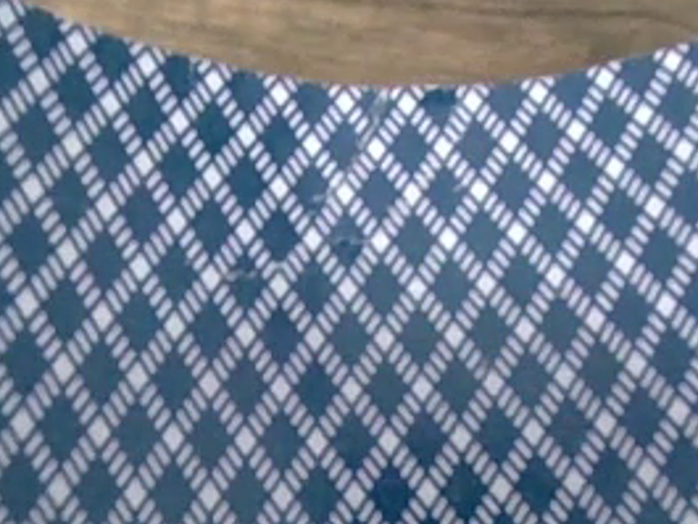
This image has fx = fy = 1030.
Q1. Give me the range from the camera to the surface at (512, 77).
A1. 16.4 cm.

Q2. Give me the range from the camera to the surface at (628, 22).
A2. 16.5 cm.

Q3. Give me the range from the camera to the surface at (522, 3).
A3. 16.5 cm.

